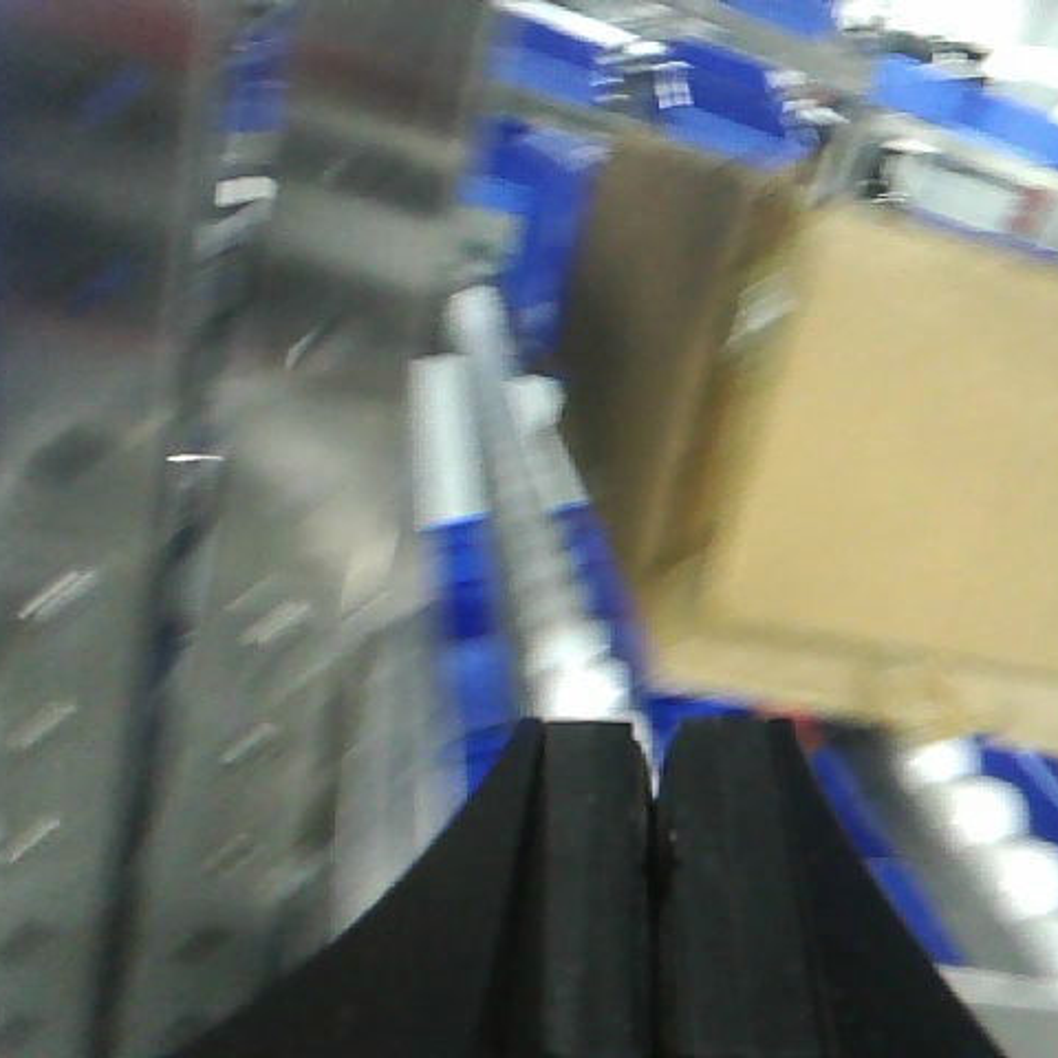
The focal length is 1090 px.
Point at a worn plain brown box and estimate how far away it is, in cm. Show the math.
Position in the image: (1028, 501)
Edges: (895, 723), (1025, 260)
Apparent size = sqrt((1025 - 895)^2 + (723 - 260)^2) = 481 px
Real size ≈ 18.3 cm
Distance = focal length * real size / apparent size = 1090 * 18.3 / 481 = 41.5 cm
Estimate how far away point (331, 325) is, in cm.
28.9
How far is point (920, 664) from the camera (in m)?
0.43
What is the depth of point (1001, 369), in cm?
39.0
